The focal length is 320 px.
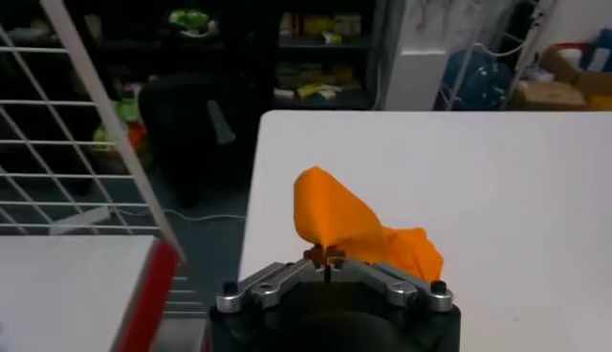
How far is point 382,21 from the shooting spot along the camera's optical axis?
5.371 ft

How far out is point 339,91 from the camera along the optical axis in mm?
1881

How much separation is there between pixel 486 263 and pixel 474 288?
0.043 metres

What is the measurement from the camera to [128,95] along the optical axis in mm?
1810

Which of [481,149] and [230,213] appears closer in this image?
[481,149]

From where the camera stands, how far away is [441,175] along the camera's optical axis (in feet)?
1.677

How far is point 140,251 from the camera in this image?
42.1 cm

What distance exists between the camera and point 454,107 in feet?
6.104

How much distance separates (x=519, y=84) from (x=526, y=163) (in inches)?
61.42

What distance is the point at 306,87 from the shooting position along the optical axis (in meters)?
1.885

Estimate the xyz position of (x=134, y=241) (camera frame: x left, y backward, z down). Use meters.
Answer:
(0.241, -0.431, 0.086)

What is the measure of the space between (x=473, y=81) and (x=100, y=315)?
6.300ft

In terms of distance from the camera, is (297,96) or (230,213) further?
(297,96)

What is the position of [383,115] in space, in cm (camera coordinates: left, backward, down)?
(-15.0, -62.8, -12.7)

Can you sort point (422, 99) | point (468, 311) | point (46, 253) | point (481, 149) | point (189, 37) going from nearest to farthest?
point (468, 311)
point (46, 253)
point (481, 149)
point (189, 37)
point (422, 99)

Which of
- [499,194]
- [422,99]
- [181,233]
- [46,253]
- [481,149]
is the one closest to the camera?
[46,253]

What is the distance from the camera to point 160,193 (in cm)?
151.3

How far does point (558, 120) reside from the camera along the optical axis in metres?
0.625

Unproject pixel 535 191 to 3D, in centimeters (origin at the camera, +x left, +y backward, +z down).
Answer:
(-35.6, -49.0, 2.0)

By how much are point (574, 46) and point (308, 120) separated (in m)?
2.271

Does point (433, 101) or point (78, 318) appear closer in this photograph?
point (78, 318)

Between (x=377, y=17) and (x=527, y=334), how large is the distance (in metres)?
1.681

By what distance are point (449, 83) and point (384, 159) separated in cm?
157.4
